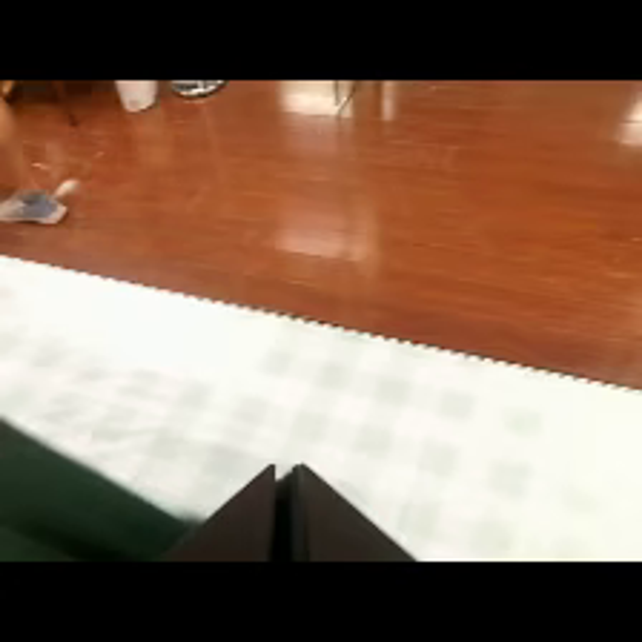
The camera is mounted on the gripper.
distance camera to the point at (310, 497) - 6.6 in
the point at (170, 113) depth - 45.6 in
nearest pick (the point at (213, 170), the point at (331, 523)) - the point at (331, 523)
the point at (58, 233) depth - 39.4 in
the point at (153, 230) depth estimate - 38.2 in
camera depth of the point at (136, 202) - 40.1 in
